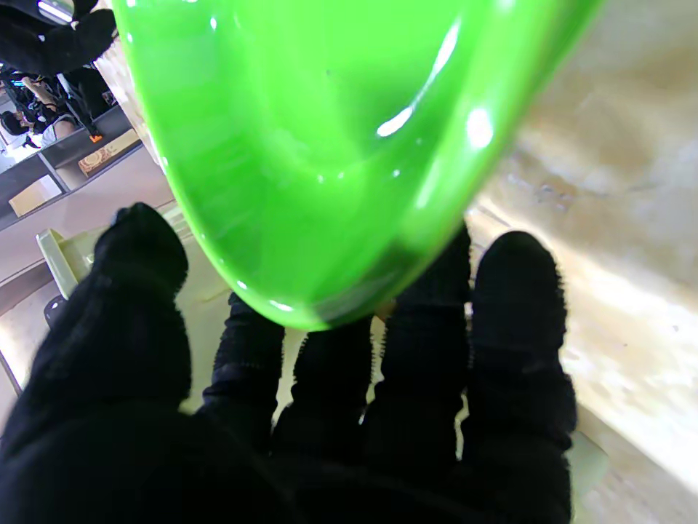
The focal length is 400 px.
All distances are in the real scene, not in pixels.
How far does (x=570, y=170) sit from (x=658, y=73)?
3.9 cm

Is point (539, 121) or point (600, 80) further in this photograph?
point (539, 121)

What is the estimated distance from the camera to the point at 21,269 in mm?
760

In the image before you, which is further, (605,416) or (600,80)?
(605,416)

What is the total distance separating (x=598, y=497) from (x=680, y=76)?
272 millimetres

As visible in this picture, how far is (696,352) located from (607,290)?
1.30 inches

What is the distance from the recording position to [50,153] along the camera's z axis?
3.024 feet

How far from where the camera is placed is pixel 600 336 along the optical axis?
175 millimetres

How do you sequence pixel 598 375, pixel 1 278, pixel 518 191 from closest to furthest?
pixel 518 191 < pixel 598 375 < pixel 1 278

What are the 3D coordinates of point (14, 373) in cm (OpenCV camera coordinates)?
(-57.8, 19.3, 63.9)

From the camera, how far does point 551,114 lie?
13.2 centimetres

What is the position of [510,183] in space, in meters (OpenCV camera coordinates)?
(0.064, -0.031, 0.162)

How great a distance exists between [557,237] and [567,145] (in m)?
0.04

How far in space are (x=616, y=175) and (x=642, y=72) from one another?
0.103 feet

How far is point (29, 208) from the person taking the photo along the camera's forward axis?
0.86 meters

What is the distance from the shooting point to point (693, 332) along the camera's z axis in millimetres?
140

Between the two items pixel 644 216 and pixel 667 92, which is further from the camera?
pixel 644 216

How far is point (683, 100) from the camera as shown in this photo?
0.10 metres

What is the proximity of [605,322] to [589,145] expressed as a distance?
0.08 meters

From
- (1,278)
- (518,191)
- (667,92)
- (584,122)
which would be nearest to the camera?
(667,92)

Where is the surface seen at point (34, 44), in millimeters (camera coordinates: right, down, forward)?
(-192, -132, 229)

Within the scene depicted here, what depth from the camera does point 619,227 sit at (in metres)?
0.14

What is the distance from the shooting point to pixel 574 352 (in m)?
0.20
